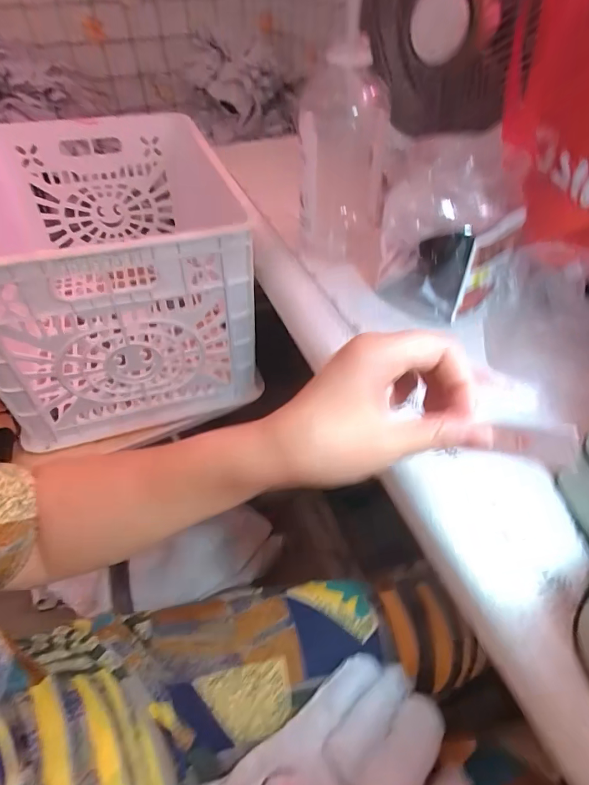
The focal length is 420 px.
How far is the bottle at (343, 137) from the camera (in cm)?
44.6
